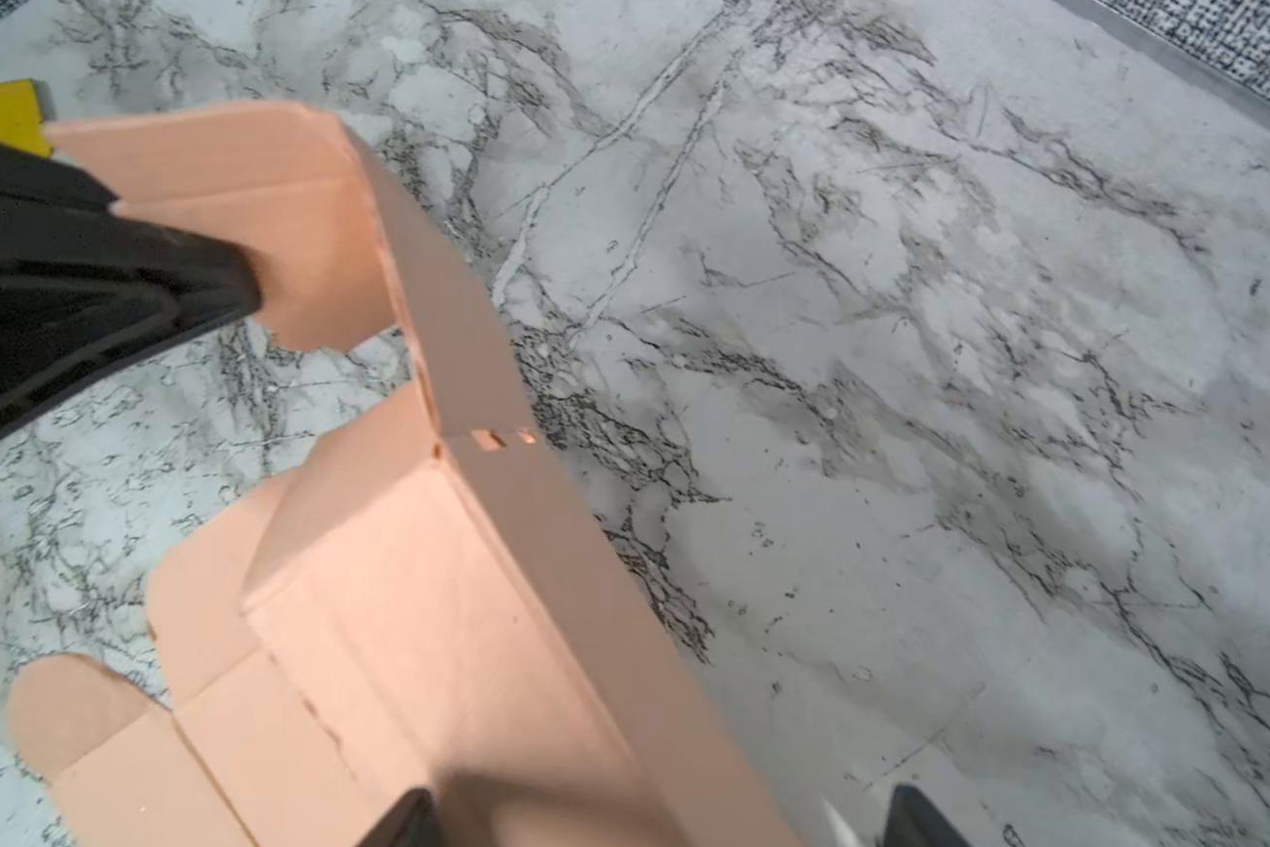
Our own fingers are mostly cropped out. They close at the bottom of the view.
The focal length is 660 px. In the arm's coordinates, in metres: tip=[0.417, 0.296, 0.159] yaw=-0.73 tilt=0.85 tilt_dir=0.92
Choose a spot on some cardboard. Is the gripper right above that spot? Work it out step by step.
Cardboard: pixel (404, 624)
Spot straight below the gripper: (709, 778)
Error right in the image ≈ -0.038 m
Error up in the image ≈ 0.026 m
Image right, in the arm's axes = (cos(yaw), sin(yaw)) = (cos(-0.73), sin(-0.73)) = (0.745, -0.667)
Image up, in the arm's axes = (-sin(yaw), cos(yaw)) = (0.667, 0.745)
Move = error right · image right + error up · image up = -0.038 · (0.745, -0.667) + 0.026 · (0.667, 0.745) = (-0.011, 0.045) m
Target = tip + move = (0.417, 0.296) + (-0.011, 0.045) = (0.406, 0.341) m
Distance to move = √((-0.011)² + 0.045²) = 0.046 m
Lined up (within 0.02 m)? 0.046 ≥ 0.02, so no
